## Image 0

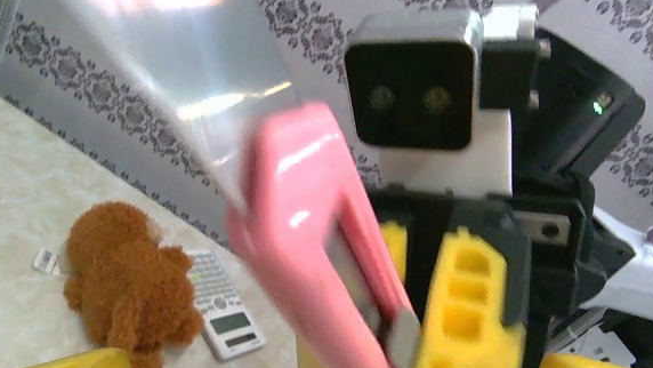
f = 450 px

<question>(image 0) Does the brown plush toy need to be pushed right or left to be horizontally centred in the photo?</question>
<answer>right</answer>
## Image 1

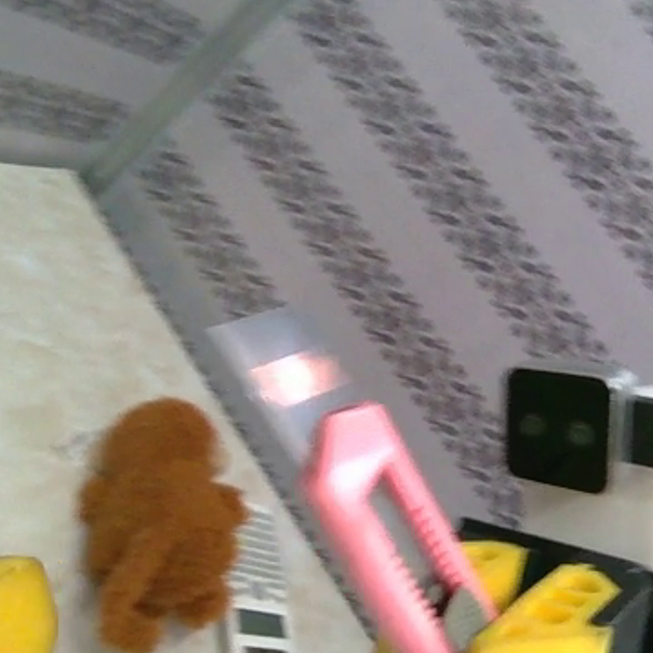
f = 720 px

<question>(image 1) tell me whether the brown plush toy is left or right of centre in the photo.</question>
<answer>left</answer>
